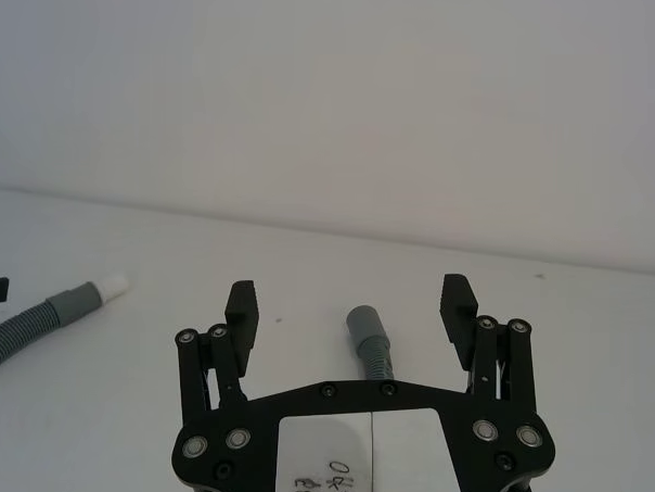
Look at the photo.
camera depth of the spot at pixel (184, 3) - 37.7 centimeters.
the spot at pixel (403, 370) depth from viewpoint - 31.1 centimeters.
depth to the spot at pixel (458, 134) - 39.5 centimeters.
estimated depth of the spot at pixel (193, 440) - 10.8 centimeters.
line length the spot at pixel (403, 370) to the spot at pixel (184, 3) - 36.2 centimeters.
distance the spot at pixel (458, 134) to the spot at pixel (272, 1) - 20.1 centimeters.
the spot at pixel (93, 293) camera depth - 34.9 centimeters.
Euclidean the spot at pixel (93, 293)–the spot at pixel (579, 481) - 36.9 centimeters.
